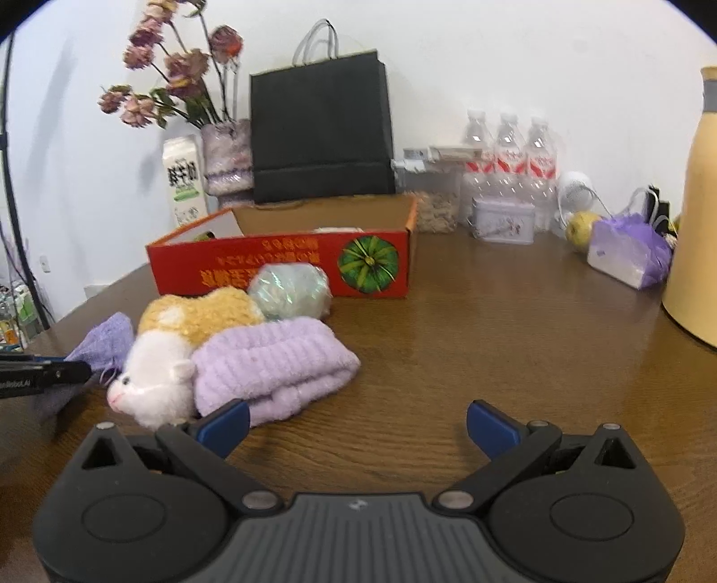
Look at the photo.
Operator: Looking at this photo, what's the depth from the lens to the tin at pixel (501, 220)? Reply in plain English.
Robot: About 478 millimeters.
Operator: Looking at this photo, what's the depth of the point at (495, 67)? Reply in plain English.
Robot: About 450 millimeters.
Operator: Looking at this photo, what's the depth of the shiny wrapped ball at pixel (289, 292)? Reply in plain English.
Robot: About 253 millimeters.
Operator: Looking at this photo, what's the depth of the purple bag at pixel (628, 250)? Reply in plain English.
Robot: About 324 millimeters.
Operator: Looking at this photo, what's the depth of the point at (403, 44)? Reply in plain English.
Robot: About 466 millimeters.
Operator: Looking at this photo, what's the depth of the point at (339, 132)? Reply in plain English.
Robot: About 487 millimeters.
